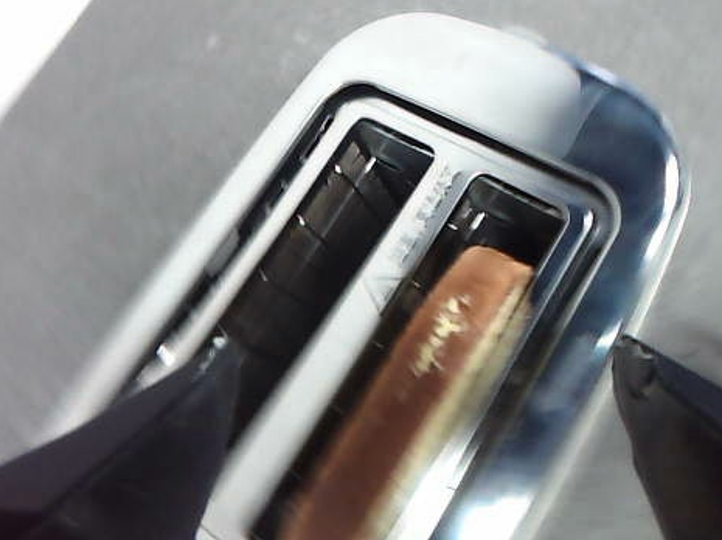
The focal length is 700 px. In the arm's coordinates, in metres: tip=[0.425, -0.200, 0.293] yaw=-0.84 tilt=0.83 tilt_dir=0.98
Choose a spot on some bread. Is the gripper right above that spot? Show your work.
Bread: at (423, 404)
Where the gripper would land: (506, 432)
Error right in the picture ≈ -0.014 m
Error up in the picture ≈ 0.001 m
Picture right, in the arm's axes = (cos(yaw), sin(yaw)) = (cos(-0.84), sin(-0.84)) = (0.667, -0.745)
Picture up, in the arm's axes = (-sin(yaw), cos(yaw)) = (0.745, 0.667)
Move = error right · picture right + error up · picture up = -0.014 · (0.667, -0.745) + 0.001 · (0.745, 0.667) = (-0.009, 0.011) m
New position = tip + move = (0.425, -0.200) + (-0.009, 0.011) = (0.416, -0.189) m
Distance to move = √((-0.009)² + 0.011²) = 0.014 m
Lined up (within 0.02 m)? 0.014 < 0.02, so yes
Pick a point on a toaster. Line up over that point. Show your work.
Toaster: at (463, 79)
Where the gripper would land: (506, 432)
Error right in the picture ≈ -0.009 m
Error up in the picture ≈ 0.130 m
Picture right, in the arm's axes = (cos(yaw), sin(yaw)) = (cos(-0.84), sin(-0.84)) = (0.667, -0.745)
Picture up, in the arm's axes = (-sin(yaw), cos(yaw)) = (0.745, 0.667)
Move = error right · picture right + error up · picture up = -0.009 · (0.667, -0.745) + 0.130 · (0.745, 0.667) = (0.091, 0.093) m
New position = tip + move = (0.425, -0.200) + (0.091, 0.093) = (0.516, -0.107) m
Distance to move = √(0.091² + 0.093²) = 0.130 m
Already lined up (within 0.02 m)? 0.130 ≥ 0.02, so no
